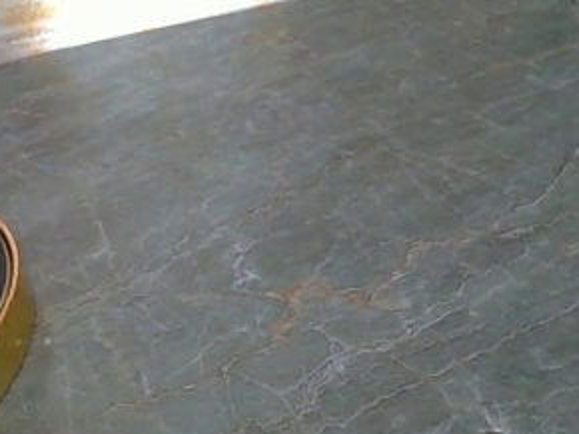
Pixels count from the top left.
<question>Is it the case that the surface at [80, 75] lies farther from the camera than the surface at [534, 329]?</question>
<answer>Yes</answer>
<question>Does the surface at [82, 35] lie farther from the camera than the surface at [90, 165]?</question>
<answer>Yes</answer>
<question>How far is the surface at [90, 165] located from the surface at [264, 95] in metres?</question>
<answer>Measured in 3D, the distance from the surface at [90, 165] to the surface at [264, 95] is 0.095 m.</answer>
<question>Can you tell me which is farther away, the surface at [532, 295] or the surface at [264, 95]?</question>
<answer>Of the surface at [532, 295] and the surface at [264, 95], the one with the larger depth is the surface at [264, 95].</answer>
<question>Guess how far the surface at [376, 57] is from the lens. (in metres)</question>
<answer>Judging by eye, the surface at [376, 57] is 0.415 m from the camera.</answer>
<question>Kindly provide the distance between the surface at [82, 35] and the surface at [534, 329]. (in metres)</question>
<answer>A string stretched from the surface at [82, 35] to the surface at [534, 329] would measure 0.335 m.</answer>
